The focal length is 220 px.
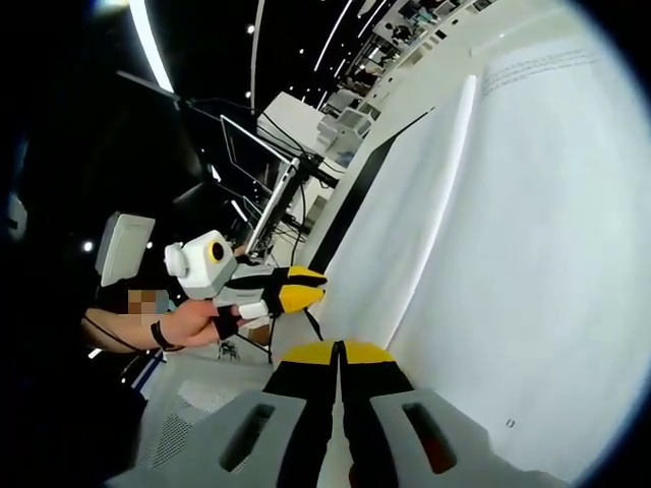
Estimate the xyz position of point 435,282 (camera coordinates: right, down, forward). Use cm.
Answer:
(4.9, 1.6, 9.5)

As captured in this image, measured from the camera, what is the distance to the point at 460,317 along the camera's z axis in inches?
2.82

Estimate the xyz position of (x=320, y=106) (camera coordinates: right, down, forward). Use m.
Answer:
(-0.326, -3.411, 4.336)

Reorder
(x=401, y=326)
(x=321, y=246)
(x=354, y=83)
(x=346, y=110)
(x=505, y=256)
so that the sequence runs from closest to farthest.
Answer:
(x=505, y=256)
(x=401, y=326)
(x=321, y=246)
(x=346, y=110)
(x=354, y=83)

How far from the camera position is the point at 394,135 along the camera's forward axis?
0.326 m

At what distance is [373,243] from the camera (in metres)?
0.188

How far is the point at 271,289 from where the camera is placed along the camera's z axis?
0.784 ft

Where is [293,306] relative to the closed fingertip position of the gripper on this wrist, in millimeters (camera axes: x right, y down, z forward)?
(-50, 4, 107)

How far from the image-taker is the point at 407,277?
0.119 meters

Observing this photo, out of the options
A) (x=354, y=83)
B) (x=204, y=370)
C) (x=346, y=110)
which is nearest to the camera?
(x=204, y=370)

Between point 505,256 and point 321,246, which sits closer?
point 505,256

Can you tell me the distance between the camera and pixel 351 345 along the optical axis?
10.5 centimetres

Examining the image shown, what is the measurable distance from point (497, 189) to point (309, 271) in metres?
0.219

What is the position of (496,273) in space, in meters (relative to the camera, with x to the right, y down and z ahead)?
(0.062, 0.010, 0.065)

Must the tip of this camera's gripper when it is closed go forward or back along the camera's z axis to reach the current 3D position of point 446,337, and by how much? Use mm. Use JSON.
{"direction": "back", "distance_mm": 52}

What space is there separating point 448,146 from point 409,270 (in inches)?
4.20

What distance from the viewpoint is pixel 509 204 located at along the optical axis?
0.070 meters

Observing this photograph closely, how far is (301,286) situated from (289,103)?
5.012 meters

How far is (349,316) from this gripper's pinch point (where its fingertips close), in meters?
0.035

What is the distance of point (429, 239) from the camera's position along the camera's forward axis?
0.380ft

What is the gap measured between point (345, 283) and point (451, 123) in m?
0.182

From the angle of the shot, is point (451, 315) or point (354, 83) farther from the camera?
point (354, 83)

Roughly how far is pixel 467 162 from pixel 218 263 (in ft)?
0.872

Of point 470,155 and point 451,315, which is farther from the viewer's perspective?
point 470,155

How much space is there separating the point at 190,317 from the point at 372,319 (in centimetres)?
23.4

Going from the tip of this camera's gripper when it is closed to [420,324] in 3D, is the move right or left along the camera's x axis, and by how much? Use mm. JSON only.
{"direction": "right", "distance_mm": 36}

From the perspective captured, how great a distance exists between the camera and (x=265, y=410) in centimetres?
5.0
